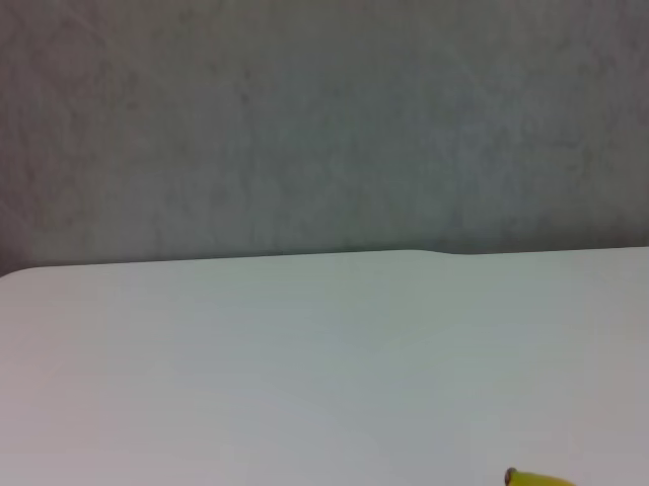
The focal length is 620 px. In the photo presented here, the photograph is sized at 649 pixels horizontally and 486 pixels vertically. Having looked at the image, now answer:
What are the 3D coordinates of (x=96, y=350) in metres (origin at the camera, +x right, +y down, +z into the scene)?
(-0.152, 0.073, 0.428)

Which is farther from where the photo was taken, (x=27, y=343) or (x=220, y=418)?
(x=27, y=343)

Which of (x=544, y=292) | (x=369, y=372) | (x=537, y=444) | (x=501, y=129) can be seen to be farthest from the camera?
(x=501, y=129)

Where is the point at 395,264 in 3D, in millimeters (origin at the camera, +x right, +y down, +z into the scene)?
(73, 18, 574)

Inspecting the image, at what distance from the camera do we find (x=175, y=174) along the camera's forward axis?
1.900ft

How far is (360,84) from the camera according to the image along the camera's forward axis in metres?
0.56

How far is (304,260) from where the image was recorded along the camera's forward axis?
59.3 centimetres

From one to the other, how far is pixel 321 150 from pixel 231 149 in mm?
84

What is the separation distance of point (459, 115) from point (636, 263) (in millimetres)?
207

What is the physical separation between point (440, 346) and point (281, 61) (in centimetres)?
28.7

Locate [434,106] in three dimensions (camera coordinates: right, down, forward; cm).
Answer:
(10.7, -12.8, 56.9)

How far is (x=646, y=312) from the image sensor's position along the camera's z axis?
1.521ft

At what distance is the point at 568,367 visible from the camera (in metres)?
0.39

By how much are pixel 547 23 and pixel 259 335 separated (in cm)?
37.0

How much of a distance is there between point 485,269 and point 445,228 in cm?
7.5

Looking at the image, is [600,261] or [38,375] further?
[600,261]

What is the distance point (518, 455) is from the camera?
307mm

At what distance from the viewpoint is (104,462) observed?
0.31 metres

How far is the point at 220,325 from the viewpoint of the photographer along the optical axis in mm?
460

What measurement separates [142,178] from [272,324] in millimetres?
214

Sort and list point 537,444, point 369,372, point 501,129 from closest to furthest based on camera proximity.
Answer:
point 537,444 → point 369,372 → point 501,129

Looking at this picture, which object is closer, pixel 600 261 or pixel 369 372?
pixel 369 372

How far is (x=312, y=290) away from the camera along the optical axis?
51.9 cm
